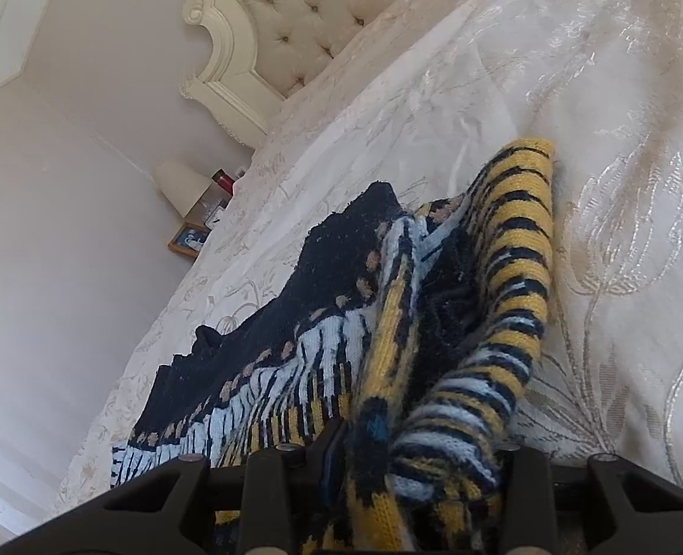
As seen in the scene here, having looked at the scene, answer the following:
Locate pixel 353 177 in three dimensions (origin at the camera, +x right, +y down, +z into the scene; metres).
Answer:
(0.010, -0.089, 0.392)

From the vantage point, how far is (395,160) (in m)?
0.325

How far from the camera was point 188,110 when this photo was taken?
1828mm

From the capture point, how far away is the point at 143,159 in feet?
6.677

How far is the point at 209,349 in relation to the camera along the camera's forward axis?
0.360m

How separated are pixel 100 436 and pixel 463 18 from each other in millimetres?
867

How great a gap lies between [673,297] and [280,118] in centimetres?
145.3

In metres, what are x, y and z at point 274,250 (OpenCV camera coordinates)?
(-0.063, -0.026, 0.416)

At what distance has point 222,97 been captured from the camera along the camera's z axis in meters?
1.696

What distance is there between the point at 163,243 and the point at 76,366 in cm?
73.0

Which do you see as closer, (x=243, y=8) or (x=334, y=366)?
(x=334, y=366)

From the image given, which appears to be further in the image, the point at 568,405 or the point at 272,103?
the point at 272,103

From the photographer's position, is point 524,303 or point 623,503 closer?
point 623,503

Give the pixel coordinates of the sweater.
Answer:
(455, 316)

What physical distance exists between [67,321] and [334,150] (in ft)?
4.752

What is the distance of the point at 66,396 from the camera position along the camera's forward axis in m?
1.354

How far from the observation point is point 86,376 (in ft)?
4.743

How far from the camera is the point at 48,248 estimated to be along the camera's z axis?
157.2 cm
